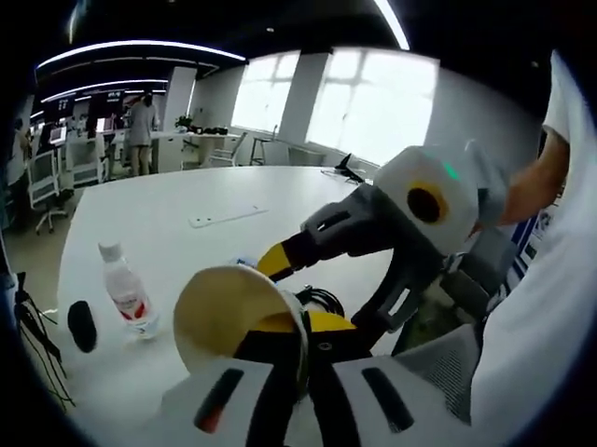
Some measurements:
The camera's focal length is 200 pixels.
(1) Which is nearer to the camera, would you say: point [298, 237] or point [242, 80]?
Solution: Point [298, 237].
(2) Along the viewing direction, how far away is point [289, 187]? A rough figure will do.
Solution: 1.0 meters.
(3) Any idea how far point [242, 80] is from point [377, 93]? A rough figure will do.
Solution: 3.5 meters.
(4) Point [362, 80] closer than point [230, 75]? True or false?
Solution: True.
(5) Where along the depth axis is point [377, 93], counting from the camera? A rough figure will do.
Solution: 2.2 meters.
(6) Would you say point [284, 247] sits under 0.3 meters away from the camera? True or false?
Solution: True.
